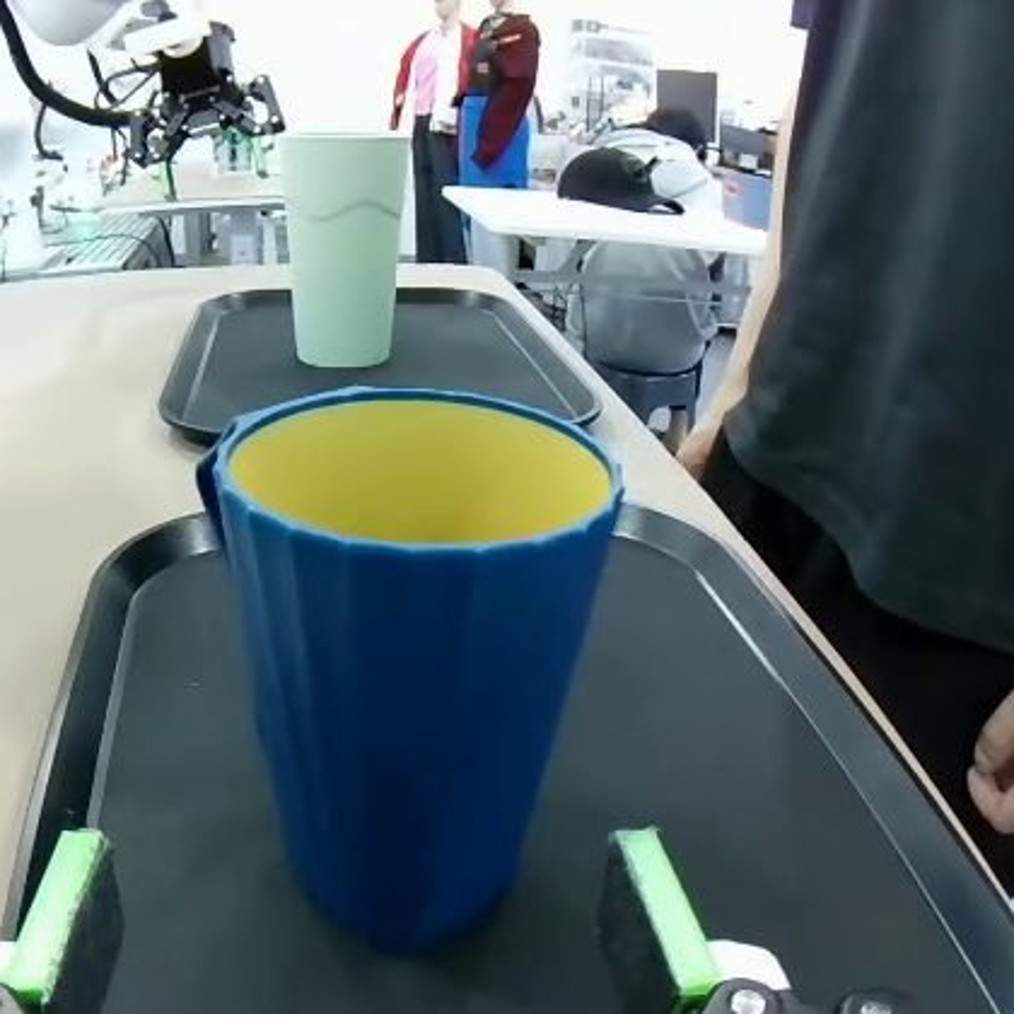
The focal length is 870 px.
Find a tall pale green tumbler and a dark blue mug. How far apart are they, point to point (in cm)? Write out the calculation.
Tall pale green tumbler: pixel (344, 242), depth ≈ 53.4 cm
Dark blue mug: pixel (414, 653), depth ≈ 15.2 cm
Gap across the image ≈ 24.1 cm
Depth gap = 53.4 - 15.2 = 38.2 cm
Straight-line distance = √(gap across the image² + depth gap²) = √(24.1² + 38.2²) = 45.2 cm
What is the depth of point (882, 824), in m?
0.24
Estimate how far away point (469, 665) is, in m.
0.15
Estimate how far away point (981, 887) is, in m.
0.21
